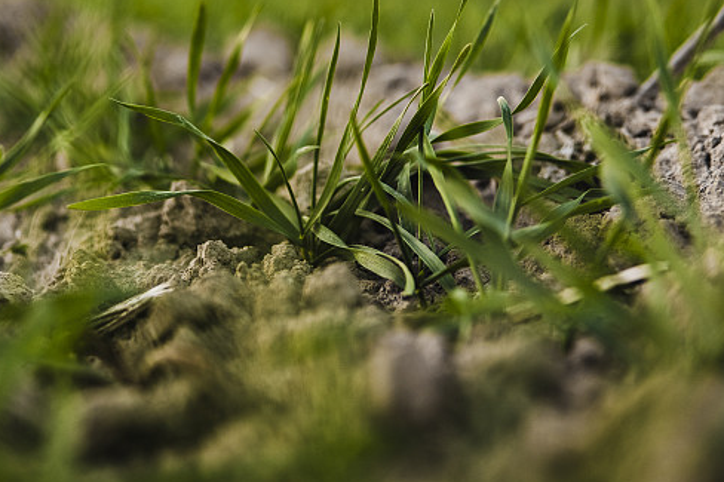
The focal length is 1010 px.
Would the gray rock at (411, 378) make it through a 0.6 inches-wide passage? Nope
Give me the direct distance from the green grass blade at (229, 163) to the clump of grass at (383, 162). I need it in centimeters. 6.9
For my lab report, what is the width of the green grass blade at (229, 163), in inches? 0.2
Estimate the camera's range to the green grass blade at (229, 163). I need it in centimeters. 40.3
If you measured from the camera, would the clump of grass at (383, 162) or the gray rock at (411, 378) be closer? gray rock
